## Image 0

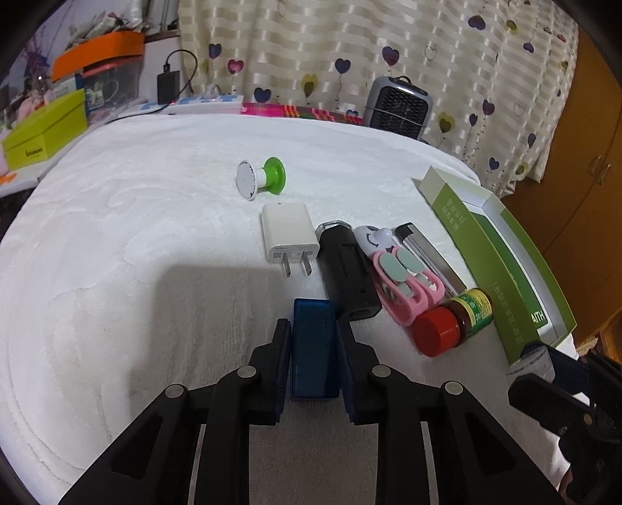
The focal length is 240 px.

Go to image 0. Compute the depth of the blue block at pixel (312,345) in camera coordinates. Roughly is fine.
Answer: 11 cm
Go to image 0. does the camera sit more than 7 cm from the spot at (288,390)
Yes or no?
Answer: yes
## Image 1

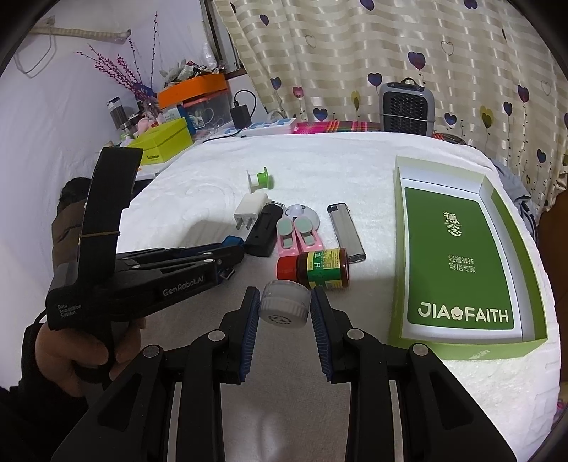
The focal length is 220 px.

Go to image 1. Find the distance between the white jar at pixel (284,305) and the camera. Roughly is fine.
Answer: 11 cm
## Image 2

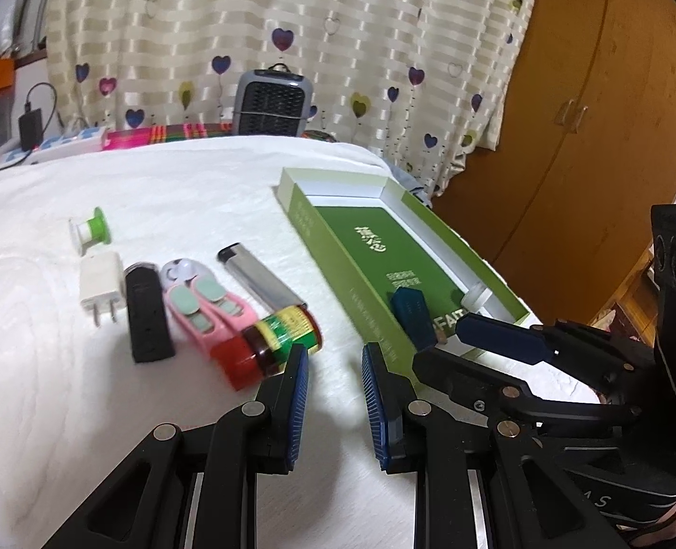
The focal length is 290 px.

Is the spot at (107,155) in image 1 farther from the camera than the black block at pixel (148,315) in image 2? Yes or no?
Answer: no
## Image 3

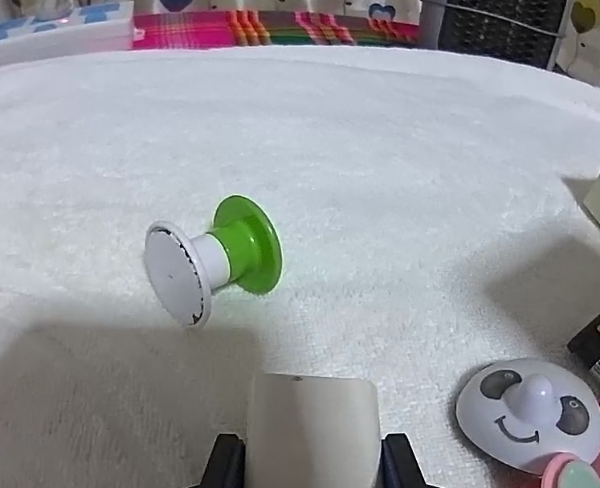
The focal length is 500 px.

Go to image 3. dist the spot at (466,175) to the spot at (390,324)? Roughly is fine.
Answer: 11 cm
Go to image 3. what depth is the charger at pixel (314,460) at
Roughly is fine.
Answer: 10 cm
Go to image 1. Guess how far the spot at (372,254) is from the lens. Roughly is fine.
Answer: 19 cm
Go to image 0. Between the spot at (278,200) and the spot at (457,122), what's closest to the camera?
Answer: the spot at (278,200)
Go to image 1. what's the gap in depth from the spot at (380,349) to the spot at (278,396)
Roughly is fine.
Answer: 6 cm
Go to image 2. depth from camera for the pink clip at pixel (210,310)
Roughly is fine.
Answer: 16 cm
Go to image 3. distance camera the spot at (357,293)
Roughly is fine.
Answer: 17 cm
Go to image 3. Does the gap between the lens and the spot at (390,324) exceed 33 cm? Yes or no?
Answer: no
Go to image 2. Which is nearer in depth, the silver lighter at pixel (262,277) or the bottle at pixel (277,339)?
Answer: the bottle
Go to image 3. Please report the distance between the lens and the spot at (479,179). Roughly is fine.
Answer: 23 cm
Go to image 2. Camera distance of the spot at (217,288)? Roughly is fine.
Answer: 17 cm
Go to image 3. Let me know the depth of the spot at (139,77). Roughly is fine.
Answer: 27 cm
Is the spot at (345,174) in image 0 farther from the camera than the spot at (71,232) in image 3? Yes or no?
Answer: yes
